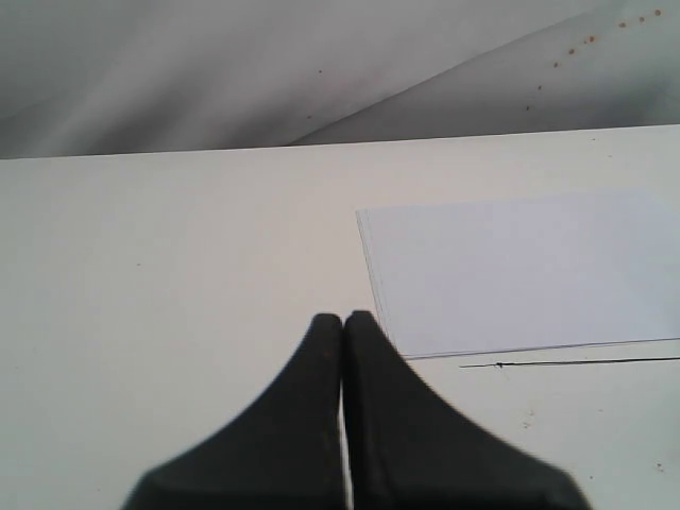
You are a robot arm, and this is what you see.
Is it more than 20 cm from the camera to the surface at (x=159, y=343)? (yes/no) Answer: Yes
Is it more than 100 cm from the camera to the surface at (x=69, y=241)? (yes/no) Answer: No
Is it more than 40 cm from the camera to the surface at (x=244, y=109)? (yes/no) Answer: Yes
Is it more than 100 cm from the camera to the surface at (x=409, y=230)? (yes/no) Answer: No
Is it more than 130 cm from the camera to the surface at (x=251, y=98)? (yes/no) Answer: No
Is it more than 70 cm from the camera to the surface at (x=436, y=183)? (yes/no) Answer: No
